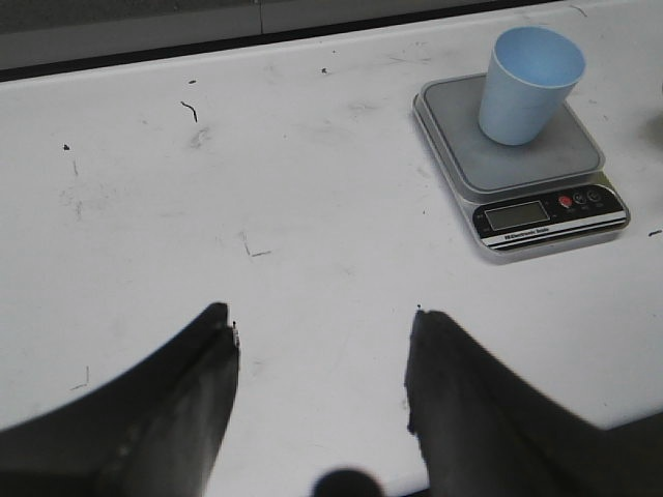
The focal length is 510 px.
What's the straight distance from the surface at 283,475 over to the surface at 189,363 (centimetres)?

approximately 30.1 cm

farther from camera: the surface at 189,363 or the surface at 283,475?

the surface at 283,475

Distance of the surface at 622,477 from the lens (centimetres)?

approximately 6.2 cm

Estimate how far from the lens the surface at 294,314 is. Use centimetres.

approximately 41.6 cm

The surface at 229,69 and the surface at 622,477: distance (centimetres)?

approximately 57.2 cm

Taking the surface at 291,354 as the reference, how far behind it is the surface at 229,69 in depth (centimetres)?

approximately 17.7 cm

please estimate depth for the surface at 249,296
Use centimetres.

approximately 42.3 cm

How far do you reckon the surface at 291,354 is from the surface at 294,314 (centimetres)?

approximately 3.4 cm

